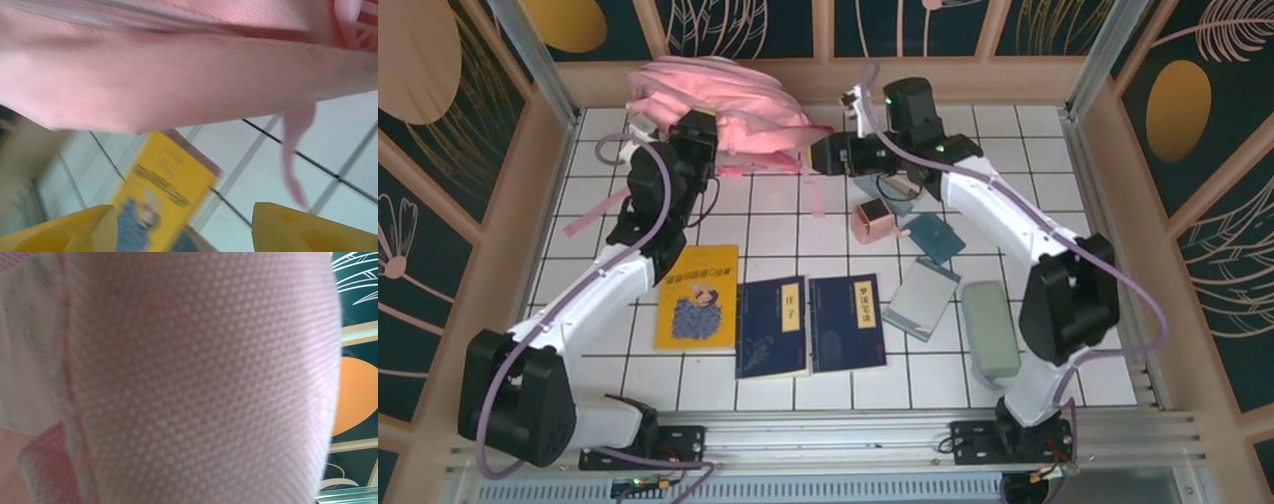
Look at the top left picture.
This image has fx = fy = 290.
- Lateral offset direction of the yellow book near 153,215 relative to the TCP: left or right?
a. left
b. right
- a. left
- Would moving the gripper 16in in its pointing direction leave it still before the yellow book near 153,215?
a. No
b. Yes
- a. No
